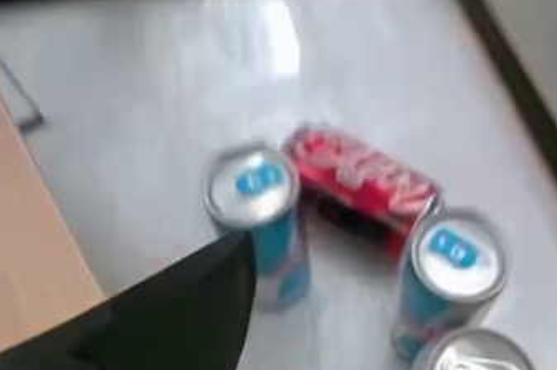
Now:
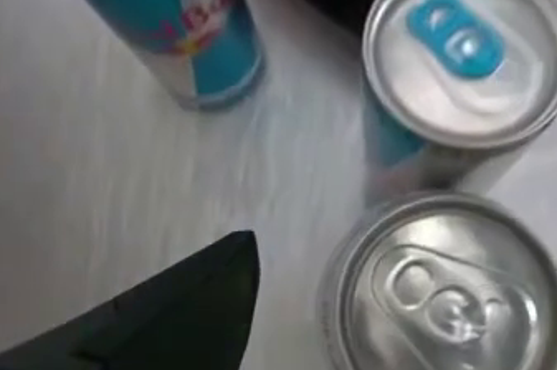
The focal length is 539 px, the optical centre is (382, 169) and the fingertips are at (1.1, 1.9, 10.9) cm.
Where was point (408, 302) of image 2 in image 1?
out of view
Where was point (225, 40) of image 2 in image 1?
[299, 264]
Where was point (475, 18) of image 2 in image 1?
[460, 237]
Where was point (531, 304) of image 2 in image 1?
out of view
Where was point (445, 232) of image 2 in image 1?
[469, 347]
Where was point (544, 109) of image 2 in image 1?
[503, 276]
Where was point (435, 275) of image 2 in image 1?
[470, 369]
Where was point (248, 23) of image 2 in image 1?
[308, 251]
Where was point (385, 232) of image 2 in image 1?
[440, 352]
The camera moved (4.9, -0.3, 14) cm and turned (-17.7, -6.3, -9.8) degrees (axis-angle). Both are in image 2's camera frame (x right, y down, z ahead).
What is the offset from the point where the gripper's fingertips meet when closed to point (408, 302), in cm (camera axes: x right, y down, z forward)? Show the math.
In image 1: out of view, so can't triangulate
Estimated depth ≈ 13.0 cm
Right of the camera = (x - centre x) * depth / focal length = (408 - 382) * 13.0 / 539 = 0.6 cm
Down from the camera = (y - centre y) * depth / focal length = (302 - 169) * 13.0 / 539 = 3.2 cm
From the fingertips = (right, down, depth) - fingertips = (0.6, 3.2, 13.0) - (1.1, 1.9, 10.9) = (-0.5, 1.3, 2.1) cm
Between the fingers? no
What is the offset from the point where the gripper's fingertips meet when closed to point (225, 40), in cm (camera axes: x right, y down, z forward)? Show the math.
In image 1: (299, 264)
Lens distortion: small
With the camera's turn undone = (299, 264) rotated by (17.7, 6.3, 9.8) degrees = (359, 86)
Parallax in x = 359 - 225 = 134 px
Pixels from centre = 359 - 382 = -23 px
Depth = (focal length * move right - pixels from centre * move ahead) / parallax = (539 * 4.9 - (-23) * 14) / 134 = (2641.1 - (-322)) / 134 = 2963.1 / 134 = 22.1 cm
Right of the camera = (x - centre x) * depth / focal length = (225 - 382) * 22.1 / 539 = -6.4 cm
Down from the camera = (y - centre y) * depth / focal length = (40 - 169) * 22.1 / 539 = -5.3 cm
From the fingertips = (right, down, depth) - fingertips = (-6.4, -5.3, 22.1) - (1.1, 1.9, 10.9) = (-7.5, -7.2, 11.2) cm
Between the fingers? no
